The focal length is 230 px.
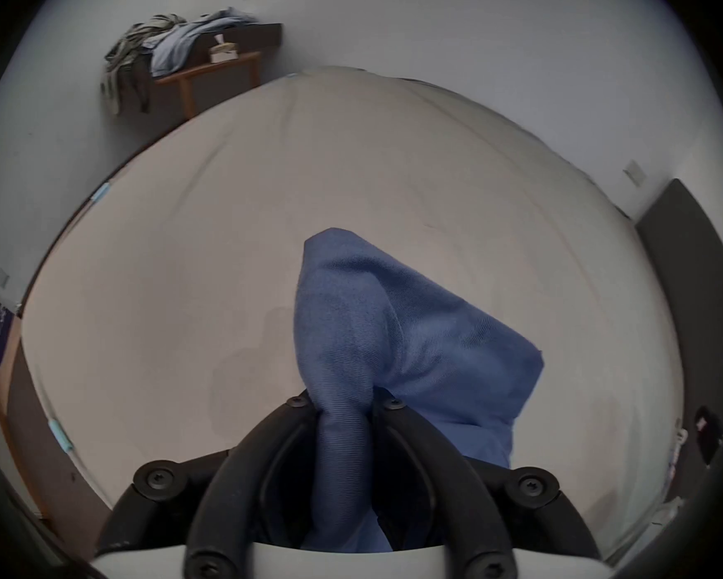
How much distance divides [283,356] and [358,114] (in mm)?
551

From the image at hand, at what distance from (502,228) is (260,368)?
1.280ft

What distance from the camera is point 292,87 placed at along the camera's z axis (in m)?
0.55

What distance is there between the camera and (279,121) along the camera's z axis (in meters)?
0.40

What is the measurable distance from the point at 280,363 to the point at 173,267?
173 millimetres

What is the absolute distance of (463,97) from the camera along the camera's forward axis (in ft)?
2.56

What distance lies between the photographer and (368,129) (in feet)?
1.38

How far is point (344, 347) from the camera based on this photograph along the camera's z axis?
11.3 cm

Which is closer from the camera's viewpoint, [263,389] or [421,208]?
[263,389]

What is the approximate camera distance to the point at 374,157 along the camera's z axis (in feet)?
1.20

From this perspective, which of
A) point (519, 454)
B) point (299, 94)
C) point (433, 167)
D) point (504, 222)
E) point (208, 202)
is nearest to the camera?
point (519, 454)

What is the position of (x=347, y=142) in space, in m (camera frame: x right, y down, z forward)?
(-0.024, -0.272, 0.381)

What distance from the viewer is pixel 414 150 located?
1.325 feet

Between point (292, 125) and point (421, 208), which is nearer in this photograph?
point (421, 208)

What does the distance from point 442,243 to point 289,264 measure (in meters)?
0.19

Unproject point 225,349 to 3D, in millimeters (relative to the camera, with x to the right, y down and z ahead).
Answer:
(-124, 55, 187)

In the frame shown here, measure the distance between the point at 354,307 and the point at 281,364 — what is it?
0.11 metres

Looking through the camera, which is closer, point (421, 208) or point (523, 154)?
point (421, 208)

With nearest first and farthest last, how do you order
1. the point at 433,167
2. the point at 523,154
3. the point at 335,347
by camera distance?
the point at 335,347, the point at 433,167, the point at 523,154

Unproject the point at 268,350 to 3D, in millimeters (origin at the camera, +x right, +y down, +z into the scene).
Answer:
(-83, 55, 196)

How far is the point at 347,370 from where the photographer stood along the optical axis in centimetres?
10.7

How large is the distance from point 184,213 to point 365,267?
28.5 centimetres

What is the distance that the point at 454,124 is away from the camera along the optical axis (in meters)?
0.54
